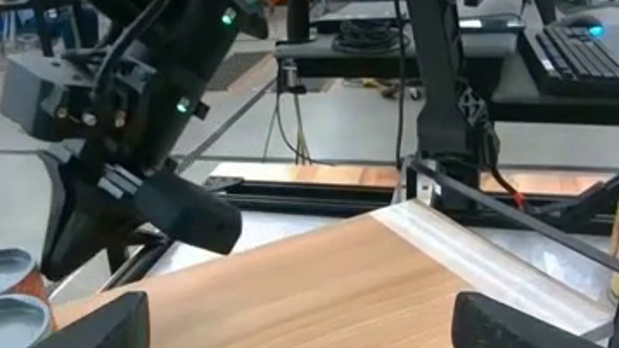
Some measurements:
distance from camera to pixel [125, 227]:
346 millimeters.
distance from camera to pixel [329, 70]:
1149 millimeters.
distance from camera to pixel [90, 217]:
328 millimeters.
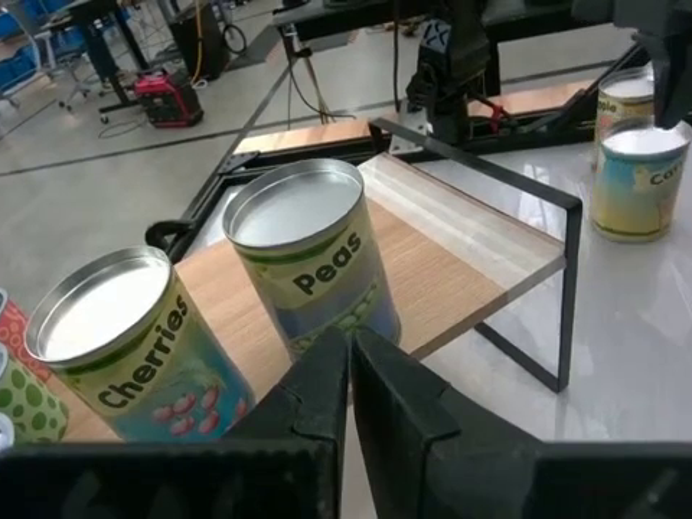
distance from camera to pixel [650, 464]:
37 millimeters.
distance from camera to pixel [23, 325]:
293 millimeters.
distance from camera to pixel [436, 85]:
604 millimeters.
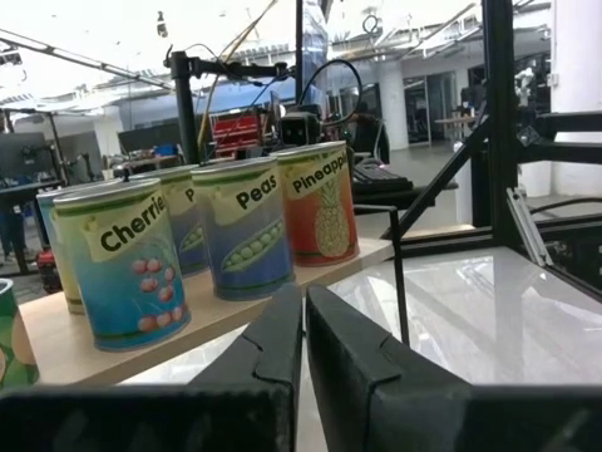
distance from camera to pixel [182, 285]:
268 millimeters.
distance from camera to pixel [215, 285]:
311 millimeters.
distance from camera to pixel [568, 353]:
434 millimeters.
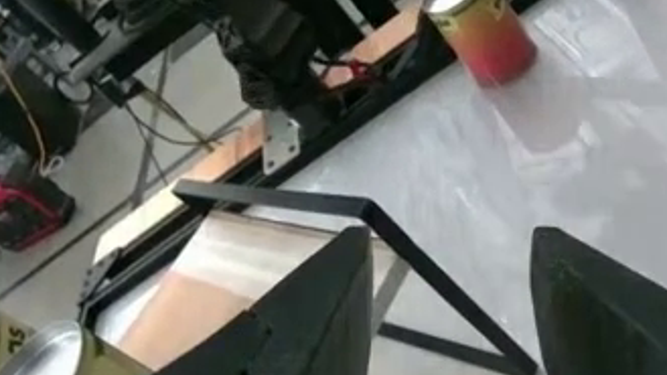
distance from camera to pixel [197, 284]:
425 millimeters.
distance from camera to pixel [325, 67]:
765 millimeters.
distance from camera to pixel [21, 84]:
4441 millimeters.
